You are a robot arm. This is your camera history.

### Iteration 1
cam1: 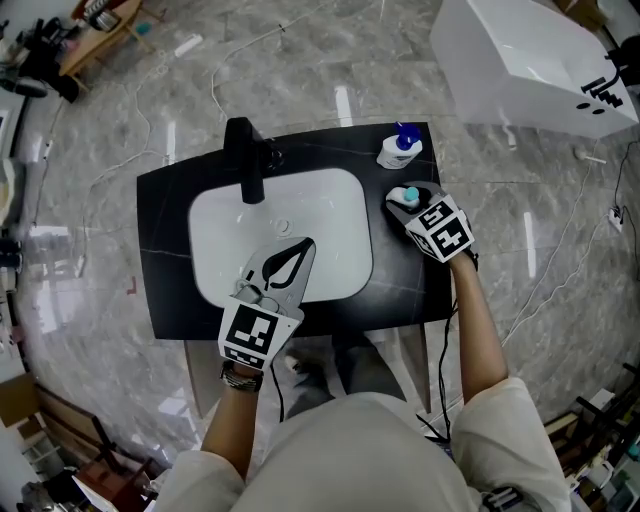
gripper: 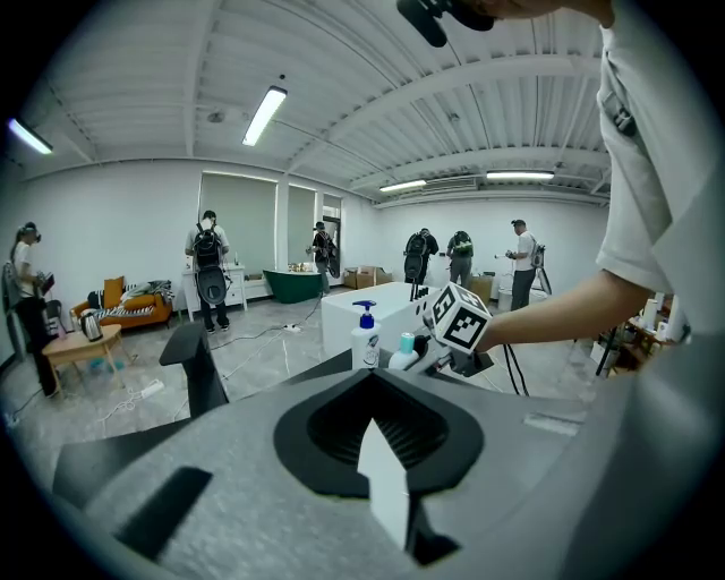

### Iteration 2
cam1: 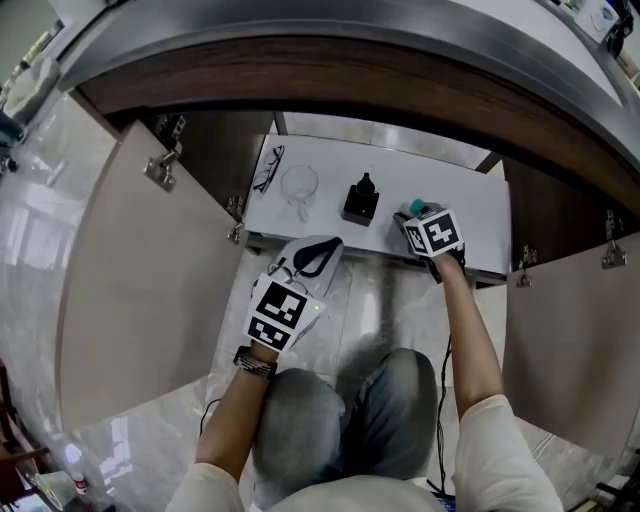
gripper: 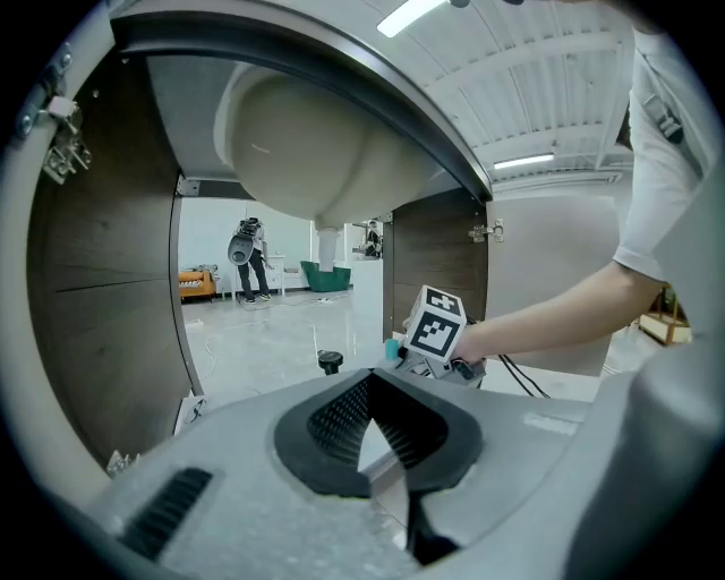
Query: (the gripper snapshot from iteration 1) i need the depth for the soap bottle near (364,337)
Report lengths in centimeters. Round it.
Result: 34 centimeters
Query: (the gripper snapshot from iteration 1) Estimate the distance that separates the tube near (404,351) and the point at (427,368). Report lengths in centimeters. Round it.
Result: 5 centimeters
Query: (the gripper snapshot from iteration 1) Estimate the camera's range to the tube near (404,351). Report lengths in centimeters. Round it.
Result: 29 centimeters
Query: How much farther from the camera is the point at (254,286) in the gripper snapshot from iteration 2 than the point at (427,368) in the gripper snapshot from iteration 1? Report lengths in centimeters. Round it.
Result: 264 centimeters
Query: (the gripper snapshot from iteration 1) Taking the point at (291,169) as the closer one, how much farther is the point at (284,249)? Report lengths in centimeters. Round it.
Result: 67 centimeters
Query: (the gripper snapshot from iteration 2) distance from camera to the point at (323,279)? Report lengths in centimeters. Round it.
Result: 355 centimeters
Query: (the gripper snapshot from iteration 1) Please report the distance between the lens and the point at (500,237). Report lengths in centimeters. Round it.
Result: 336 centimeters
